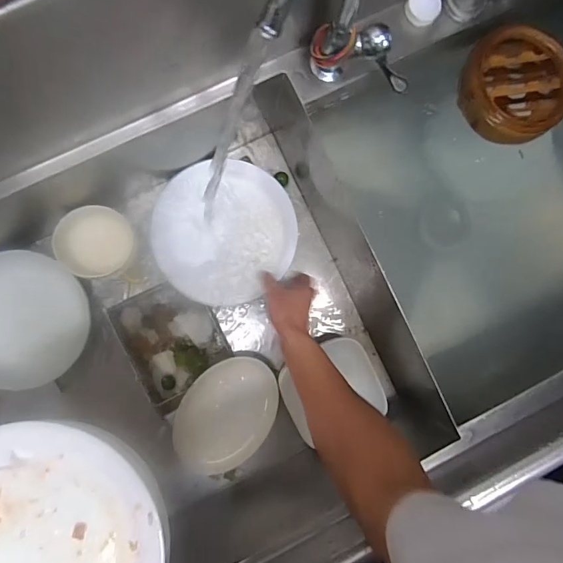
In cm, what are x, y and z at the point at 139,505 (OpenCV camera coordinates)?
(-12.2, 19.2, 35.2)

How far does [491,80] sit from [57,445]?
0.682 meters

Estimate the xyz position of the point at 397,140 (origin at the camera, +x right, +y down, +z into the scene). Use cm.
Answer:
(19.1, -23.2, 68.3)

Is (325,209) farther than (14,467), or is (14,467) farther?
(325,209)

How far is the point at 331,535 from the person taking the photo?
495 millimetres

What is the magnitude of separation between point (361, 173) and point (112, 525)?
573 mm

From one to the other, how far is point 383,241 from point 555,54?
34.5 centimetres

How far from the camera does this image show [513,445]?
0.519 m

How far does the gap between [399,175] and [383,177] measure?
0.035 metres

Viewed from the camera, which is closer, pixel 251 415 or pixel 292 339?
pixel 292 339

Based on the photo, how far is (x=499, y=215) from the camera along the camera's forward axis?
2.269 feet

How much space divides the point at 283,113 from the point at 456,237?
367 mm

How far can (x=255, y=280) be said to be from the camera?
0.681 meters

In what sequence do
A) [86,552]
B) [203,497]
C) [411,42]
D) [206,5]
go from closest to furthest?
[86,552] → [206,5] → [411,42] → [203,497]

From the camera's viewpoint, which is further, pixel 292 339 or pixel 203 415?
pixel 203 415

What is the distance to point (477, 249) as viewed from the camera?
2.355 ft

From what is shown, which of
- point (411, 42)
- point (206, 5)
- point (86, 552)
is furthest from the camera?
point (411, 42)

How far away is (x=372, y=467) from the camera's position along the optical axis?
402 millimetres

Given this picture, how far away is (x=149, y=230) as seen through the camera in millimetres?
667

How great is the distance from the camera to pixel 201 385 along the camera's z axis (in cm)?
66.9

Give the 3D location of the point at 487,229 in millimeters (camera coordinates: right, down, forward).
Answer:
(347, -88, 703)

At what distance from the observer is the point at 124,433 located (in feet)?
2.143

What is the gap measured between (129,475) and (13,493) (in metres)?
0.107
